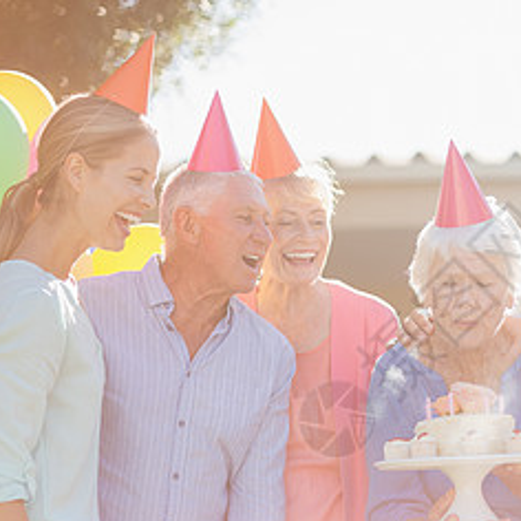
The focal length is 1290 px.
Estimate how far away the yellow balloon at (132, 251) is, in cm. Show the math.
Opposite edges: (90, 275), (160, 230)
Physical size ≈ 29.0 cm
Size in the image = √((160 - 90)² + (275 - 230)²) = 83 px
Depth = focal length × physical size / size in the image = 1290 × 29.0 / 83 = 450.7 cm
